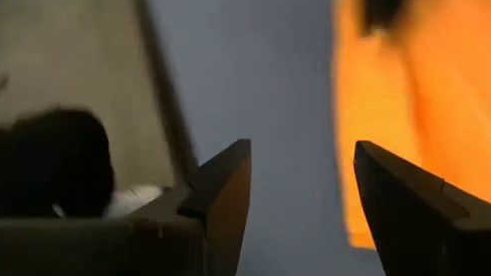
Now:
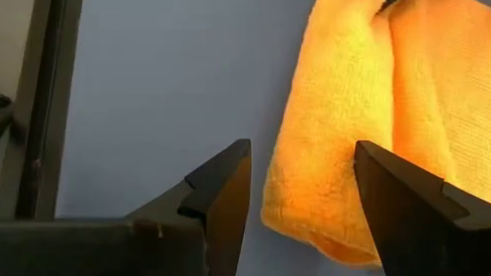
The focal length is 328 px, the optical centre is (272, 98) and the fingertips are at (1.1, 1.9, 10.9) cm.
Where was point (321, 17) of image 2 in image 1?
[341, 67]
